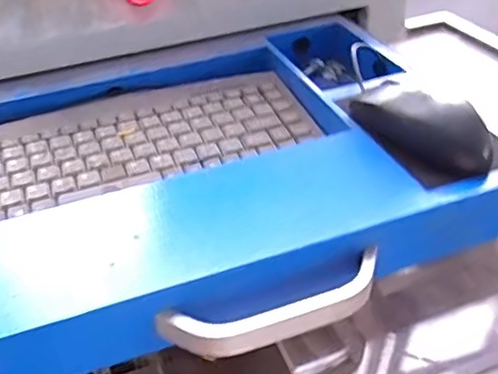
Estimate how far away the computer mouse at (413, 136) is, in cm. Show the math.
Edges: (349, 107), (494, 152)
Real size ≈ 11.0 cm
Size in the image = √((494 - 349)² + (152 - 107)²) = 152 px
Focal length ≈ 590 px
Depth = focal length × real size / size in the image = 590 × 11.0 / 152 = 42.7 cm
